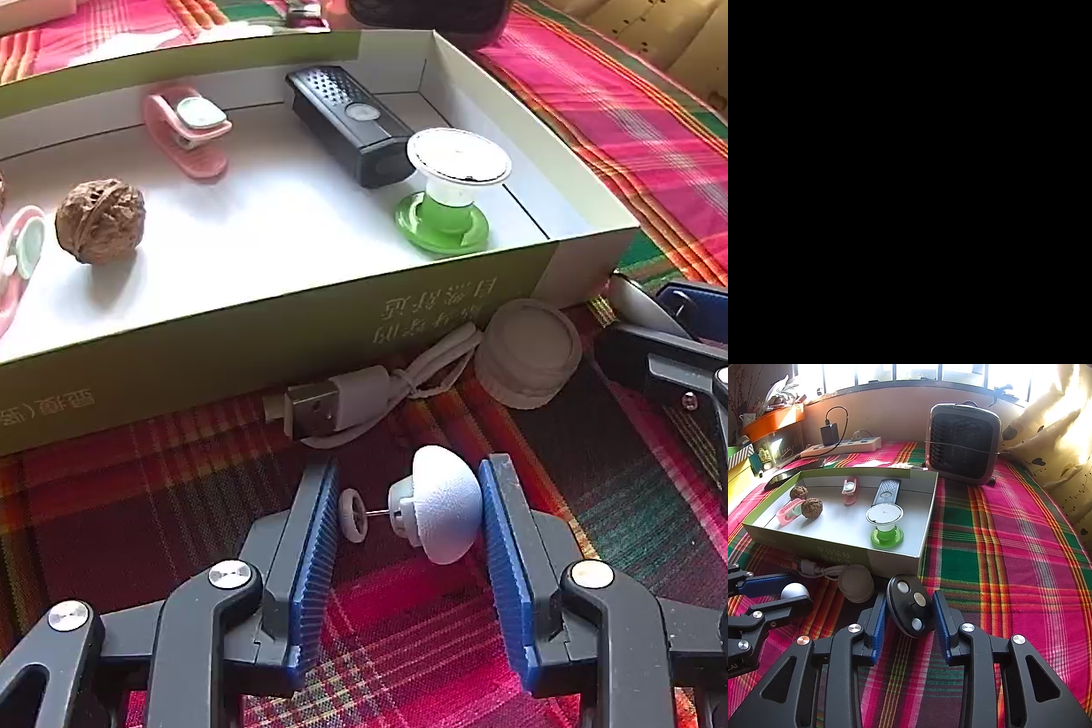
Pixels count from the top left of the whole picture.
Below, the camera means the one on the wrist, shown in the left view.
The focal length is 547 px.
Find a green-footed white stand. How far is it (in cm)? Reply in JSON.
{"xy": [453, 191], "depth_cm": 16.7}
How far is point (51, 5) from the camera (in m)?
0.27
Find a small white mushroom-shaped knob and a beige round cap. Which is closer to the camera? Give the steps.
Small white mushroom-shaped knob: at (444, 506), depth ~ 10.4 cm
Beige round cap: at (528, 355), depth ~ 14.3 cm
Depths: 10.4 < 14.3
Closer to the camera: small white mushroom-shaped knob
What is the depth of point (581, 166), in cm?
17.2
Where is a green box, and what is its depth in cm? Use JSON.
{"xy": [196, 369], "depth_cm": 11.7}
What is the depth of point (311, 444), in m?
0.13
